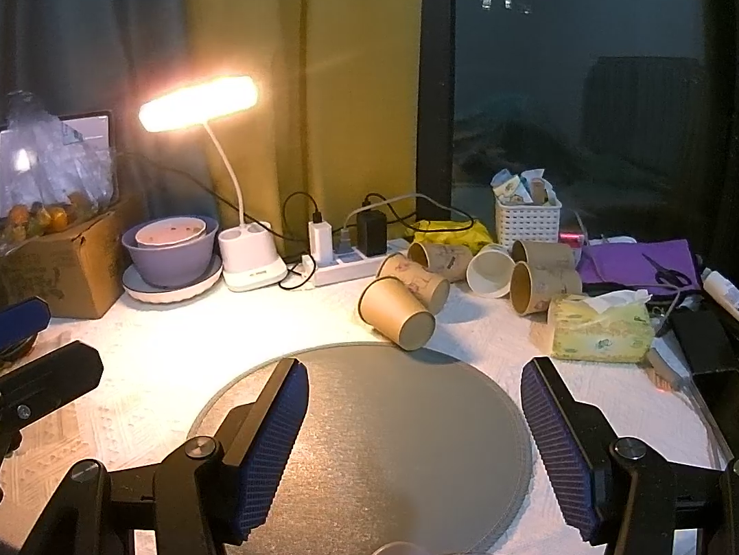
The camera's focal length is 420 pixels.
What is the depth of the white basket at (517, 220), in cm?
67.7
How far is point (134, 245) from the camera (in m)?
0.54
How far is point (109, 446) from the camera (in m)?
0.30
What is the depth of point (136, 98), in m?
0.58
